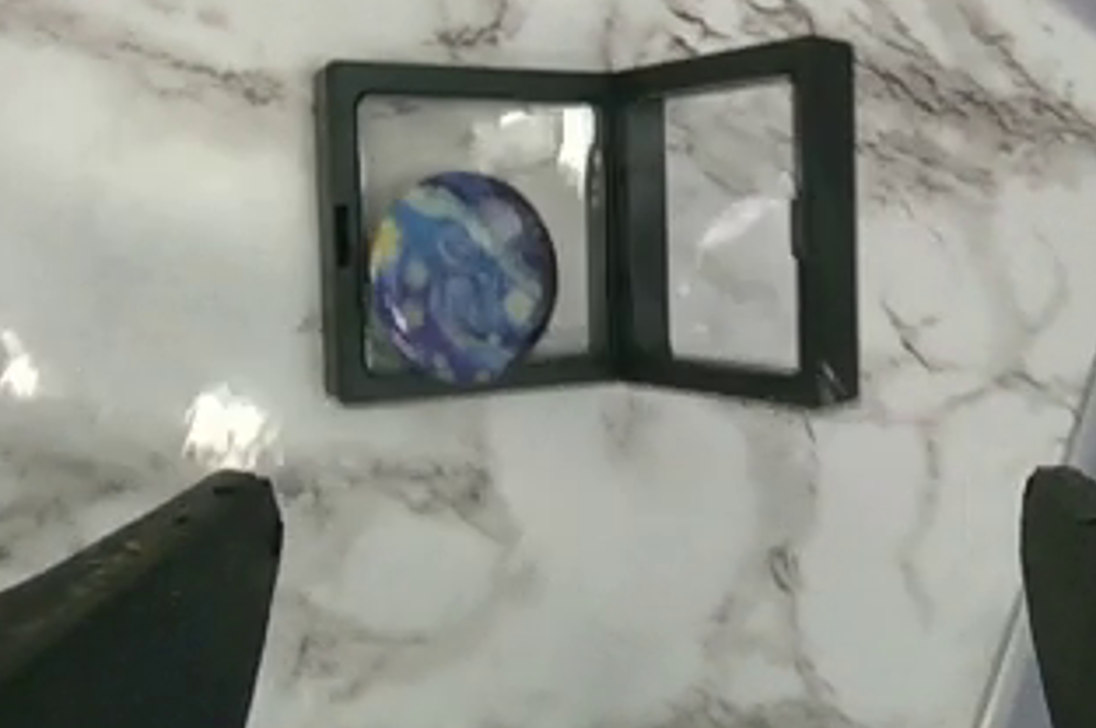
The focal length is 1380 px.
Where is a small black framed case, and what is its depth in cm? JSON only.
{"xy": [684, 187], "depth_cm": 32.7}
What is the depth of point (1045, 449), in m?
0.40
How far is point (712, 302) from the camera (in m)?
0.33
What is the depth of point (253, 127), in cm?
27.2
